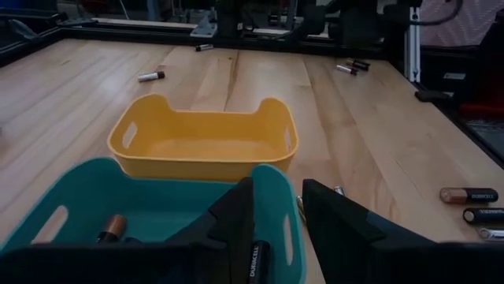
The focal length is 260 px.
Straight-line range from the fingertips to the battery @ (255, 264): 90 mm.
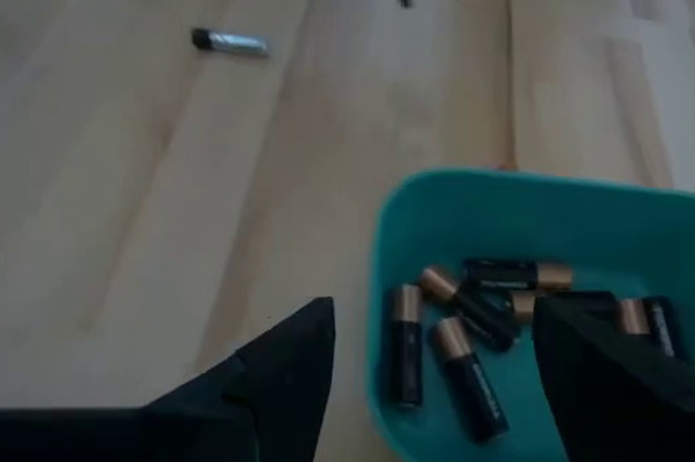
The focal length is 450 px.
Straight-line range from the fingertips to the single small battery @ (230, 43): 225 mm.
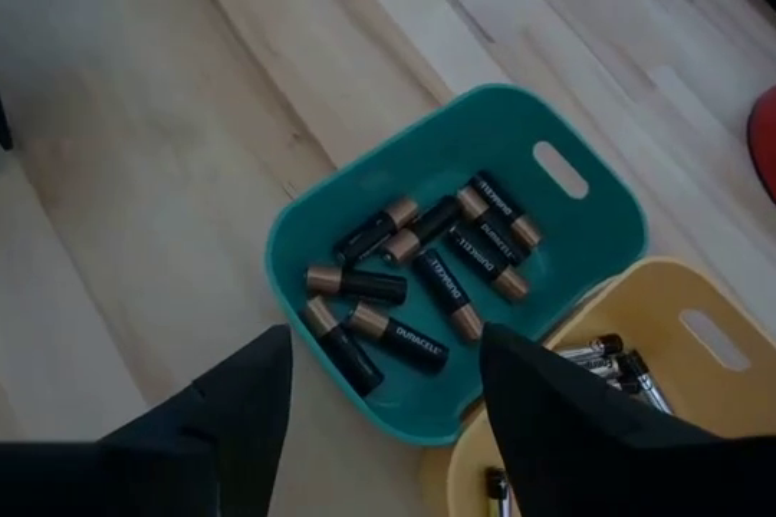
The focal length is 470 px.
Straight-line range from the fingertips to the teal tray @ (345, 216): 116 mm.
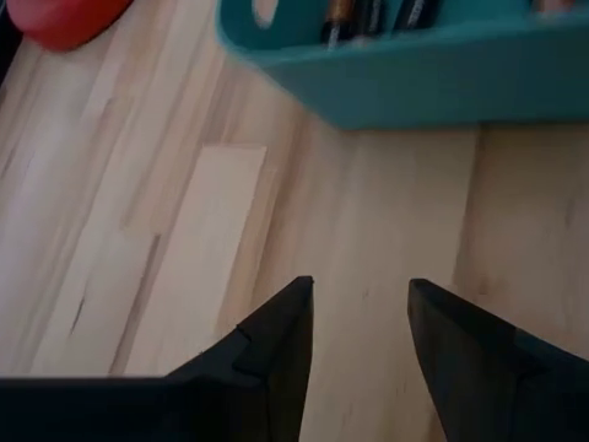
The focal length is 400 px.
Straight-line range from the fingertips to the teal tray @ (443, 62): 67 mm.
